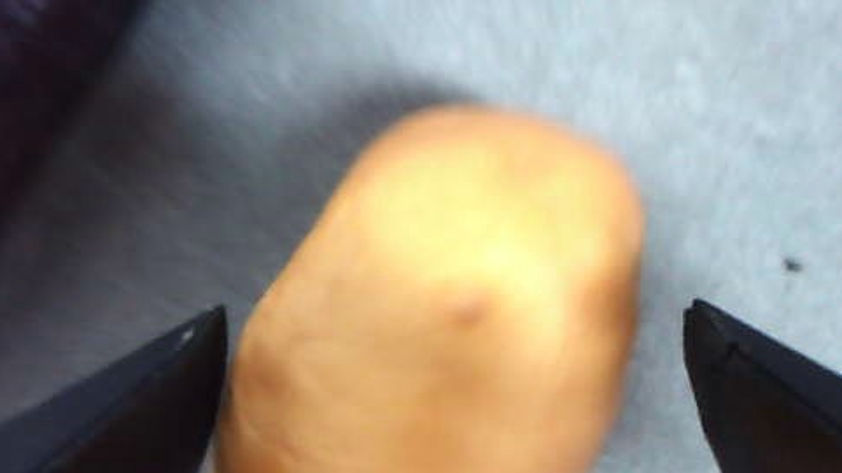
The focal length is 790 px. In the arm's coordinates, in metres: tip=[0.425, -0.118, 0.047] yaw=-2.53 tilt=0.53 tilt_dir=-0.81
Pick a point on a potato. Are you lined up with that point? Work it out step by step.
Potato: pixel (436, 328)
Going straight down, the gripper lands at: (457, 330)
Gap right in the image ≈ 0.000 m
Gap up in the image ≈ 0.001 m
Image right, in the arm's axes = (cos(yaw), sin(yaw)) = (cos(-2.53), sin(-2.53)) = (-0.819, -0.574)
Image up, in the arm's axes = (-sin(yaw), cos(yaw)) = (0.574, -0.819)
Move = gap right · image right + gap up · image up = 0.000 · (-0.819, -0.574) + 0.001 · (0.574, -0.819) = (0.001, -0.001) m
New position = tip + move = (0.425, -0.118) + (0.001, -0.001) = (0.426, -0.119) m
Distance to move = √(0.001² + (-0.001)²) = 0.001 m
Lined up (within 0.02 m)? 0.001 < 0.02, so yes
